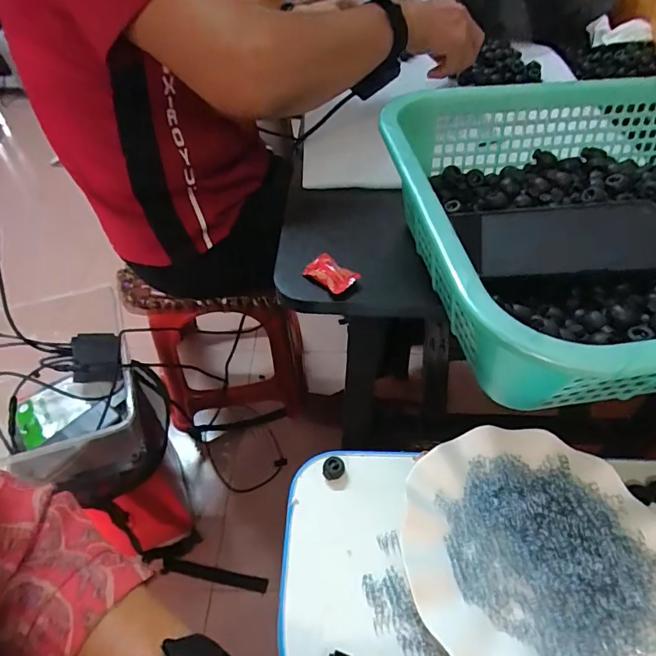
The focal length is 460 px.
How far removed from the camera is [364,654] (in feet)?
0.980

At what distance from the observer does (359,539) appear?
0.347m

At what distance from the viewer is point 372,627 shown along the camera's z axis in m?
0.309

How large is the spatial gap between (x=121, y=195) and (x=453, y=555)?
24.32 inches

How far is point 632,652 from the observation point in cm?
28.4

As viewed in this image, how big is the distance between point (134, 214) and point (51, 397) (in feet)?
1.202

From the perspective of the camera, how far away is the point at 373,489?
14.42 inches

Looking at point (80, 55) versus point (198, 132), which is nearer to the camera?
point (80, 55)

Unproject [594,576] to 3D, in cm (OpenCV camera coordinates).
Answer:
(17.9, 16.7, 30.8)

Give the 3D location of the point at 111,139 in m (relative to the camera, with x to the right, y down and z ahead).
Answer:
(-0.280, -0.245, 0.595)

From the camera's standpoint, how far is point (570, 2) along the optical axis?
0.749 metres

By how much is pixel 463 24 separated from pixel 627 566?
1.964 ft

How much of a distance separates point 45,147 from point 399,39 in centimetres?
238.3

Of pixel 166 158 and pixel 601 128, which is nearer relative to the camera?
pixel 601 128

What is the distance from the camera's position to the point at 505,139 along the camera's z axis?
1.402 ft

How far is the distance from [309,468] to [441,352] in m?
0.260

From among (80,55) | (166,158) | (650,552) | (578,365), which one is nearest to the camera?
(578,365)

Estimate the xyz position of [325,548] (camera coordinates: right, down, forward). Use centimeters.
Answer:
(-0.2, 16.7, 34.7)

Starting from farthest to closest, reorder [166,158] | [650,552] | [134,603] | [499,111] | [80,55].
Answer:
[166,158], [80,55], [499,111], [650,552], [134,603]

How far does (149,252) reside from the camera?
27.95 inches

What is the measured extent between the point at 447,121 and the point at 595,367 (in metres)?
0.287

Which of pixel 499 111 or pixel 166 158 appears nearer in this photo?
pixel 499 111

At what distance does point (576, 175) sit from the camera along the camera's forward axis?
422mm
